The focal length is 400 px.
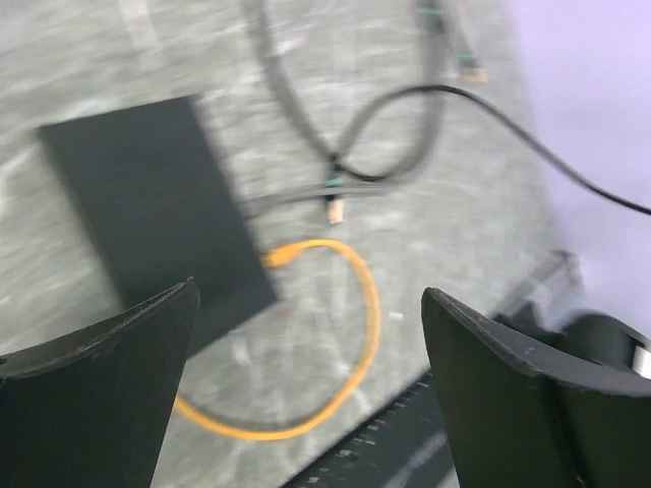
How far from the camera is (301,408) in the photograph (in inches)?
13.13

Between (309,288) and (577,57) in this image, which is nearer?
(309,288)

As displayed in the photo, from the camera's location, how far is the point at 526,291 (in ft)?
1.981

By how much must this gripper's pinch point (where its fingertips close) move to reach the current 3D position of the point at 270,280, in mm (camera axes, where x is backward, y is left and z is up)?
(-146, 34, -7)

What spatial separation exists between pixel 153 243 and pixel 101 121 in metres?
0.077

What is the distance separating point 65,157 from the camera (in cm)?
21.9

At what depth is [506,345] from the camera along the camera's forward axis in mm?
88

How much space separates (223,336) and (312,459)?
15.0 cm

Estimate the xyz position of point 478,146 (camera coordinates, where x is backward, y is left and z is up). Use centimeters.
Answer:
(-54.9, -21.4, 13.8)

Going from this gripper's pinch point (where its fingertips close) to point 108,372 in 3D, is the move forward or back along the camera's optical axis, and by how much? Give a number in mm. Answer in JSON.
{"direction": "back", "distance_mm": 60}

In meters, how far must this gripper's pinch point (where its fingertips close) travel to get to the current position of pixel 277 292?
0.152

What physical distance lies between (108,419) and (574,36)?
30.52 inches

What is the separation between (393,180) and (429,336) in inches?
12.32

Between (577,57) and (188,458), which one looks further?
(577,57)

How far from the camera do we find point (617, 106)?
60.0 cm

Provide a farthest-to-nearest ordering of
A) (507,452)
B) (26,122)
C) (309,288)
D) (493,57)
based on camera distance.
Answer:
(493,57) > (309,288) > (26,122) > (507,452)

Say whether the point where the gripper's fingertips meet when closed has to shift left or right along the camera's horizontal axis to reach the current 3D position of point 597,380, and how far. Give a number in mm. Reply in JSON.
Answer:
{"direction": "right", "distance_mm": 50}

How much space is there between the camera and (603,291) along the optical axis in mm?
698

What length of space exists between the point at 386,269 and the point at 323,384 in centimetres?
13.2

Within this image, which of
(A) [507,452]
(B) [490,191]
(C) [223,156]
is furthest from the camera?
(B) [490,191]

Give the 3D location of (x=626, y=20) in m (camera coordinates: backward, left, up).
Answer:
(-0.565, -0.432, 0.323)

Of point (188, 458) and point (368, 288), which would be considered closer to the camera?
point (188, 458)

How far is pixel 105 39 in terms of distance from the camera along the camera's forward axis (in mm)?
260

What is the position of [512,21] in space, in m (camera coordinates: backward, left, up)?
(-0.655, -0.313, 0.374)

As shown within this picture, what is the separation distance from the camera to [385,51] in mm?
438

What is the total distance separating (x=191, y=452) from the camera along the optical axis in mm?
274

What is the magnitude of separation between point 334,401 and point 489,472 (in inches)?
11.13
